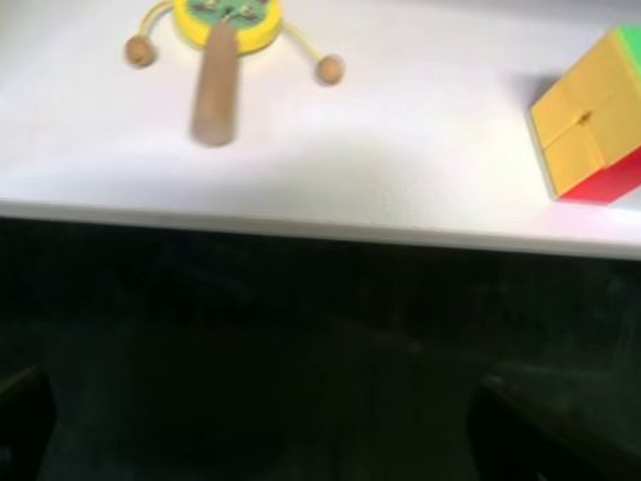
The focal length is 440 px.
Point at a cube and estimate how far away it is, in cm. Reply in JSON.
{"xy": [617, 114], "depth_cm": 15.6}
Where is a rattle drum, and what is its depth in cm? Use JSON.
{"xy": [217, 54], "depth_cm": 18.7}
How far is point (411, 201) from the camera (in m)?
0.181
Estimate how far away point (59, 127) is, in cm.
17.4
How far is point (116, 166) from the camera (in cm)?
17.0
